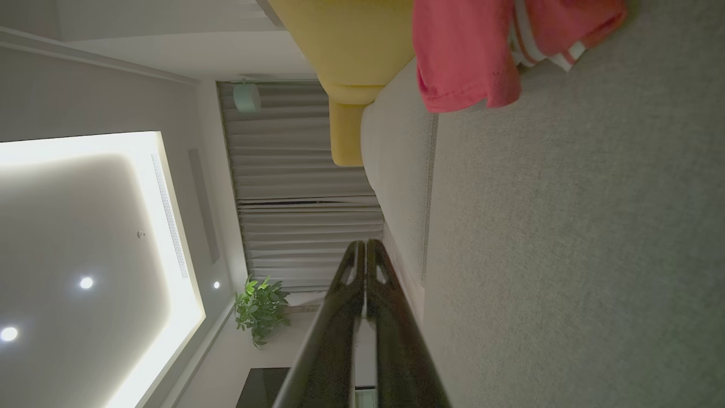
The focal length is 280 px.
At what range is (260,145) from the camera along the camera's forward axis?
358.5 centimetres

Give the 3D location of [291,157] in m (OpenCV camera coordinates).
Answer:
(-0.937, -0.902, 3.656)

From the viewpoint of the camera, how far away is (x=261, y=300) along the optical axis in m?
3.410

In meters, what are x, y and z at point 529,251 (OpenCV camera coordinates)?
(0.105, 0.016, 0.175)

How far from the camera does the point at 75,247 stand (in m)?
2.016

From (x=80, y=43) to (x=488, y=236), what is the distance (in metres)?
2.478

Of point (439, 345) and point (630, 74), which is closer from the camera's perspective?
point (630, 74)

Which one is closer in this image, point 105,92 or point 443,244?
point 443,244

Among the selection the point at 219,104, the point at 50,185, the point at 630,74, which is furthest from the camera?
the point at 219,104

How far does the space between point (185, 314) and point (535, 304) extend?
403.4cm

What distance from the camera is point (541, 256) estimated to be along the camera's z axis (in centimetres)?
16.5

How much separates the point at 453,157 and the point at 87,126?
2.718 meters

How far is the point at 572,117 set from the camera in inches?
5.54

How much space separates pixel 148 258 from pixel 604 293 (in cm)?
352.8

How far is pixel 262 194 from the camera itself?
3.808 meters

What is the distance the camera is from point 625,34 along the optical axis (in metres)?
0.111

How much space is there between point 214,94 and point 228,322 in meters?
2.903

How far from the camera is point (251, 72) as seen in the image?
9.024 ft

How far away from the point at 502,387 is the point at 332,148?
2777 millimetres

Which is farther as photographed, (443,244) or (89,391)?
(89,391)

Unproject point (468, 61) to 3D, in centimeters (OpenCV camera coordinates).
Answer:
(6.9, -10.8, 18.0)

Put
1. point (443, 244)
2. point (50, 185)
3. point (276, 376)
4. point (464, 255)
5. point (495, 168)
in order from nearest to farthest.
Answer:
point (495, 168), point (464, 255), point (443, 244), point (50, 185), point (276, 376)

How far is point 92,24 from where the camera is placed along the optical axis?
1472 mm
